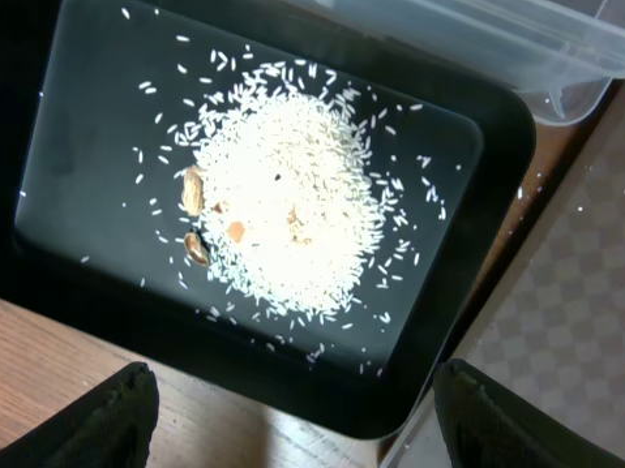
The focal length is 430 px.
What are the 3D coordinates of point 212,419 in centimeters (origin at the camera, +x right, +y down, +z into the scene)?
(-6.7, 12.3, 27.6)

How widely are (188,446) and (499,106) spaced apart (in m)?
0.278

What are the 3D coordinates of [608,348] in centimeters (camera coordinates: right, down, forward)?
(16.8, 6.5, 24.7)

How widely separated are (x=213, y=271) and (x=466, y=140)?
0.162 metres

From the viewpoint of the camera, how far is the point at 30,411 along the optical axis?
285mm

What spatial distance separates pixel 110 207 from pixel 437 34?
201 mm

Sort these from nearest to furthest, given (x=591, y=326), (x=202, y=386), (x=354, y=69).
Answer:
1. (x=354, y=69)
2. (x=591, y=326)
3. (x=202, y=386)

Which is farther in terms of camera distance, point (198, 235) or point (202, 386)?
point (202, 386)

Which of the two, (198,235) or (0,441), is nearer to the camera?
(198,235)

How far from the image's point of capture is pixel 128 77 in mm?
237

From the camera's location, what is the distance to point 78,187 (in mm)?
250

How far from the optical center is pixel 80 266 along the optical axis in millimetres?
260

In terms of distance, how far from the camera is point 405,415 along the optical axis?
224 mm

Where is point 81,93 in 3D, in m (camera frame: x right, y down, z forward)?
(-0.135, -0.083, 0.240)

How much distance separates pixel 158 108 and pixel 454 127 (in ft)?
0.542

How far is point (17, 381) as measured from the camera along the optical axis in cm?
28.1

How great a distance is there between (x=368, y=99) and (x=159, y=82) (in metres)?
0.118

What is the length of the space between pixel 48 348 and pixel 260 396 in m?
0.157

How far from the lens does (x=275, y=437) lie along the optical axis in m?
0.276

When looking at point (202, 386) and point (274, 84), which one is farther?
point (202, 386)

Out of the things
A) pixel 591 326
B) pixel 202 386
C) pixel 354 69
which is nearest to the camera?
pixel 354 69

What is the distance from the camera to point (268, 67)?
0.756ft

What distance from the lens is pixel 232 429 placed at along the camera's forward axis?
277mm
